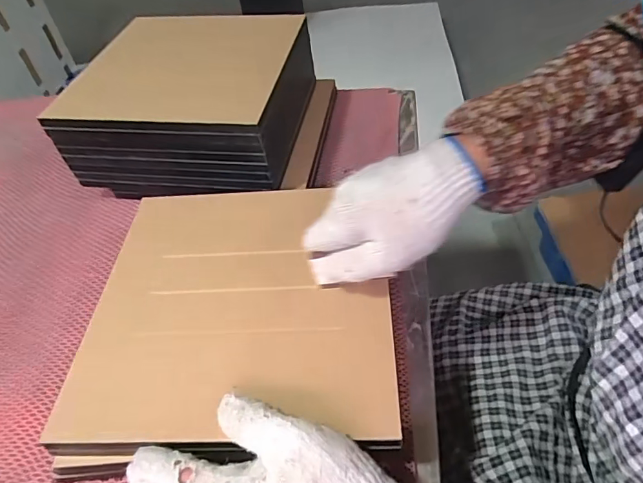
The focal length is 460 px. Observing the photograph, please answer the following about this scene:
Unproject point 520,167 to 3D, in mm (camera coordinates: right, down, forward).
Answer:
(139, -52, 321)

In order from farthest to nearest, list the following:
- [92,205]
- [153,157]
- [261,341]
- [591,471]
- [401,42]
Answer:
[401,42] → [92,205] → [153,157] → [591,471] → [261,341]

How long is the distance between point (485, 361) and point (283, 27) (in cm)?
46.7

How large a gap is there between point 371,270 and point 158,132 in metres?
0.276

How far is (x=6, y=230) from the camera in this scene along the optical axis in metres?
0.549

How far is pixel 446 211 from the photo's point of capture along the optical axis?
31.9 centimetres

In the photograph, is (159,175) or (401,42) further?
(401,42)

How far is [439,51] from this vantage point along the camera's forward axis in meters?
2.187

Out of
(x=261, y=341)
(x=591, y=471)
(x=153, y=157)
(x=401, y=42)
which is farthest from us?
(x=401, y=42)

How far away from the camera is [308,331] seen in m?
0.359

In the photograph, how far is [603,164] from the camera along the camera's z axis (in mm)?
363

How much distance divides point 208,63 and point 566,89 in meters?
0.380

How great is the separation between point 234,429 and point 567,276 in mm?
1064

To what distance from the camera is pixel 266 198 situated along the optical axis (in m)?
0.458

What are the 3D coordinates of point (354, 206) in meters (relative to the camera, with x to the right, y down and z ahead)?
(0.023, -0.025, 0.330)

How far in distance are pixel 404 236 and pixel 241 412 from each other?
0.160 metres

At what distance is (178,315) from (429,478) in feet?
0.749

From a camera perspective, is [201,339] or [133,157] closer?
[201,339]

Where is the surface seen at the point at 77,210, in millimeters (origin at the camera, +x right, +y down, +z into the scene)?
(-296, -38, 563)

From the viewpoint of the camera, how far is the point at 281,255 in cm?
41.4

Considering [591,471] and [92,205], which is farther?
[92,205]

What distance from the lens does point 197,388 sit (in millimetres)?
335

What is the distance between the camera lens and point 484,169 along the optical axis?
1.044 feet
